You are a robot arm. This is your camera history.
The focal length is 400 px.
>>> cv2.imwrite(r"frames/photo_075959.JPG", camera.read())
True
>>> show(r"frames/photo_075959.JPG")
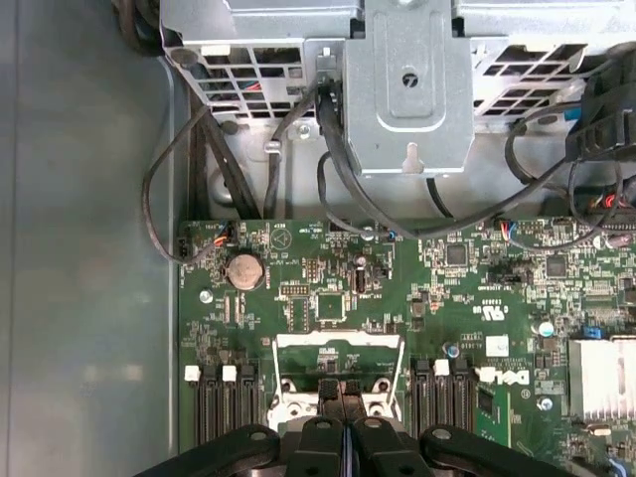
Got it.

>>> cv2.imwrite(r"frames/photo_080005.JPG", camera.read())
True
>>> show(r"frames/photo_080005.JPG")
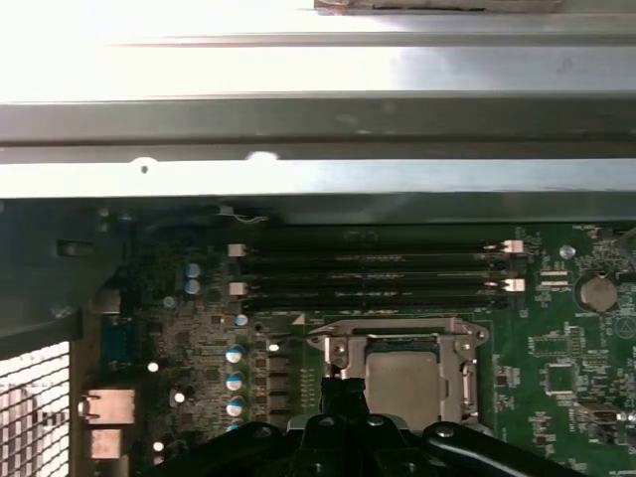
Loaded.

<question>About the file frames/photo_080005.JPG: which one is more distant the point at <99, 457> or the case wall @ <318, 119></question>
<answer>It's the point at <99, 457>.</answer>
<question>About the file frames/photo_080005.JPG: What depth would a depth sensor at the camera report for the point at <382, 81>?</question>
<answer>It's about 25.4 centimeters away.</answer>
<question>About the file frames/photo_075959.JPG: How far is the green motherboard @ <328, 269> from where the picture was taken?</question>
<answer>Close to 23.0 centimeters.</answer>
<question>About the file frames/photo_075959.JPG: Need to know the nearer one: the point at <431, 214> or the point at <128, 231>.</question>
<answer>The point at <128, 231>.</answer>
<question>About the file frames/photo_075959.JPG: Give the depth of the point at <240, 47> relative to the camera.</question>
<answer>15.9 centimeters.</answer>
